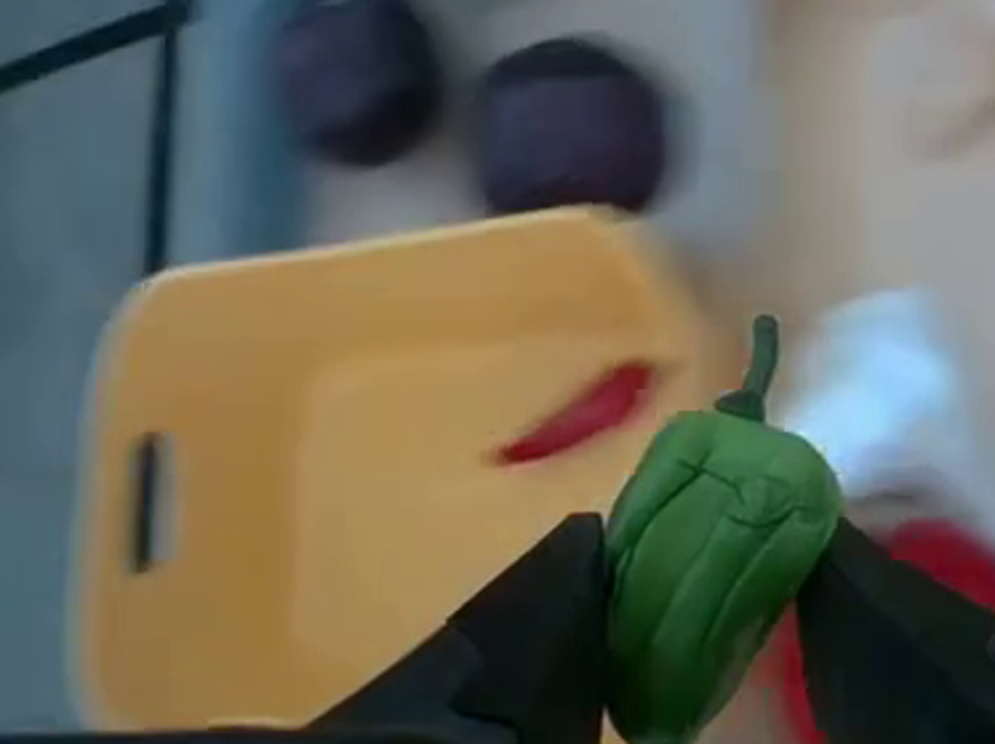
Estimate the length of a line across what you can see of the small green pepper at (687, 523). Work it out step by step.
True size ≈ 2.2 cm
Edges: (624, 483), (795, 592)
Size in the image = sqrt((795 - 624)^2 + (592 - 483)^2) = 203 px
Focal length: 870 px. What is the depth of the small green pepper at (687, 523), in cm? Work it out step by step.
Depth = focal length * true size / size in the image = 870 * 2.2 / 203 = 9.4 cm
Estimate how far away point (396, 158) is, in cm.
31.6
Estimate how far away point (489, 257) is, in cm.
22.7
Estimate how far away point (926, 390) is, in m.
0.194
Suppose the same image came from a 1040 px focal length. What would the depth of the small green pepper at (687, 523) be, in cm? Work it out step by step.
Depth = focal length * true size / size in the image = 1040 * 2.2 / 203 = 11.3 cm
